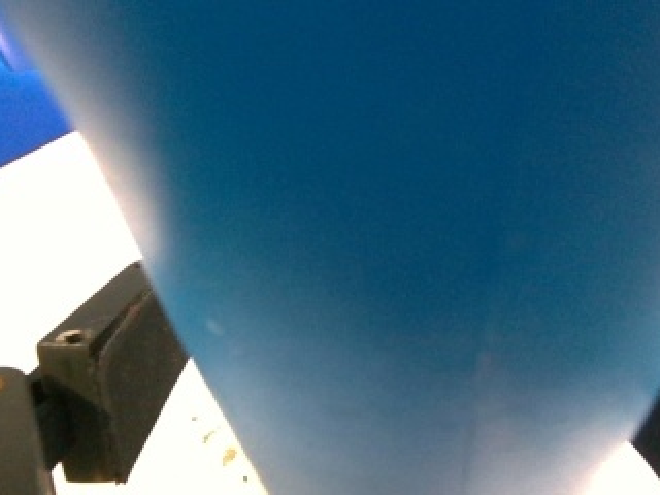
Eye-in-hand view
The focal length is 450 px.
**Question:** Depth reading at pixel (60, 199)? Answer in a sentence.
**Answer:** The distance between the camera and pixel (60, 199) comes out to 25.7 cm.

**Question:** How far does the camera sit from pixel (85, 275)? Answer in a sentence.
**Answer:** In this image, the depth of pixel (85, 275) is roughly 21.1 cm.

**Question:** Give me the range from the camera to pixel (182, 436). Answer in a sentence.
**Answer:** From the viewpoint of this photo, pixel (182, 436) is 15.1 cm away.

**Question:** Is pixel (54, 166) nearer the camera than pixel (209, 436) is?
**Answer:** No

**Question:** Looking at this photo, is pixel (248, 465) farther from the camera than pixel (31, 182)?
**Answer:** No

